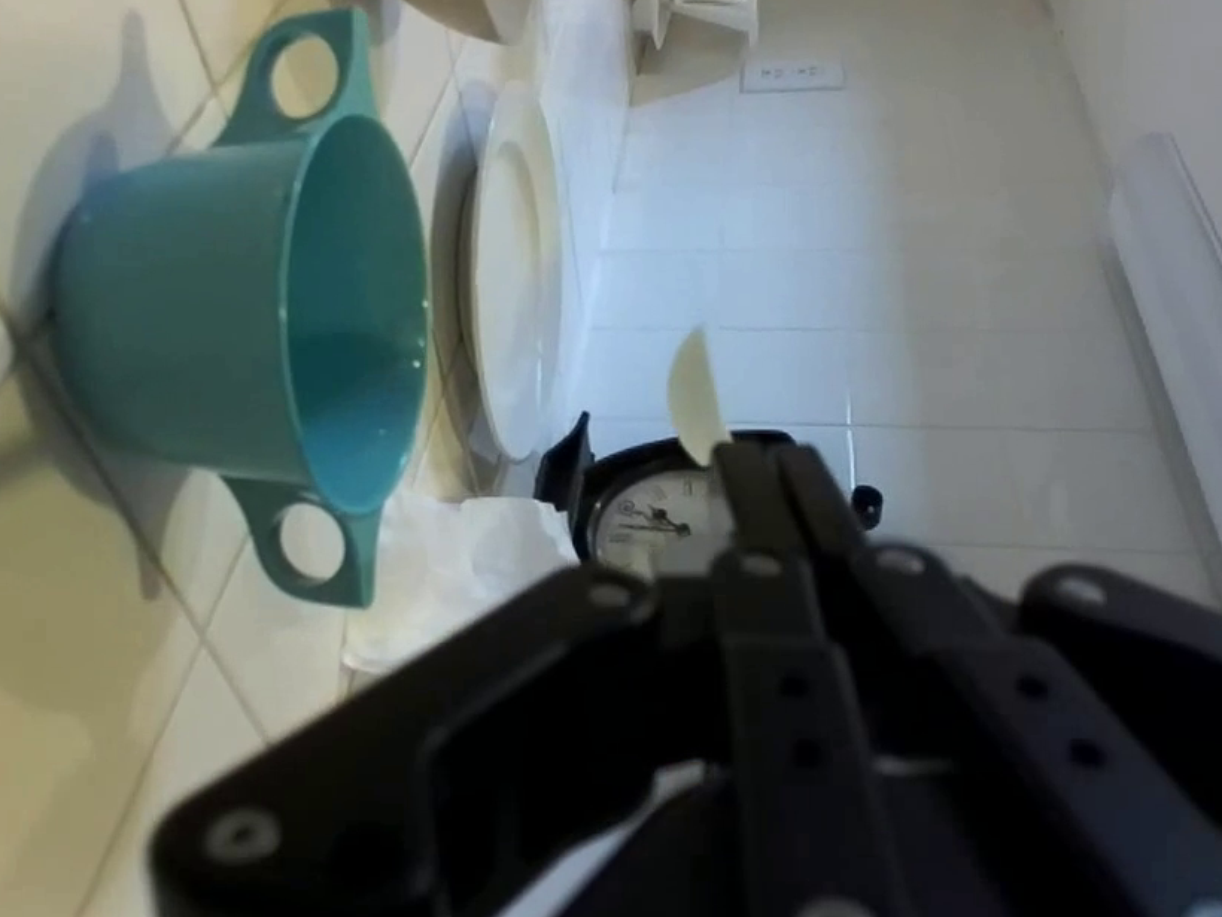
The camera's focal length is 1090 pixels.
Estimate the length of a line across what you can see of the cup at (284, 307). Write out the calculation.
Physical span ~ 10.2 cm
Endpoints: (46, 307), (428, 307)
Span in the image = 428 - 46 = 382 px
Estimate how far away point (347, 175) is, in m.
0.277
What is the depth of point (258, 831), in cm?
8.6
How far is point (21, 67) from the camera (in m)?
0.232
